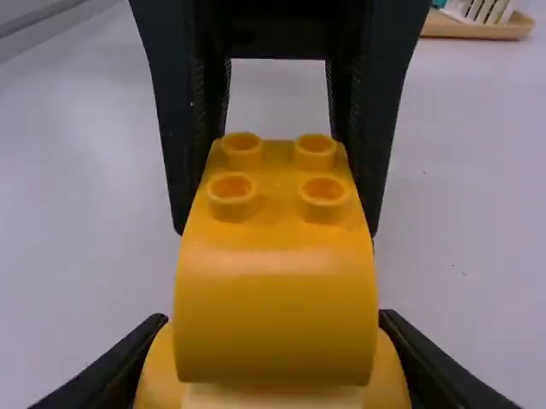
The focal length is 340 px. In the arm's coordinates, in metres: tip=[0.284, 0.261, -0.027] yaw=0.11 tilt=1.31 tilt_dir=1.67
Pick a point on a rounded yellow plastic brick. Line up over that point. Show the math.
Rounded yellow plastic brick: at (273, 294)
Going straight down, the gripper lands at: (276, 331)
Gap right in the picture ≈ -0.002 m
Gap up in the picture ≈ -0.018 m (measured parallel to the ground, though from here the point appears above the landing spot)
Picture right, in the arm's axes = (cos(yaw), sin(yaw)) = (cos(0.11), sin(0.11)) = (0.994, 0.110)
Picture up, in the arm's axes = (-sin(yaw), cos(yaw)) = (-0.110, 0.994)
Move = gap right × picture right + gap up × picture up = -0.002 × (0.994, 0.110) + (-0.018) × (-0.110, 0.994) = (0.000, -0.018) m
New position = tip + move = (0.284, 0.261) + (0.000, -0.018) = (0.284, 0.243) m
Length of the move = √(0.000² + (-0.018)²) = 0.018 m
Lined up before moving (within 0.02 m)? 0.018 < 0.02, so yes
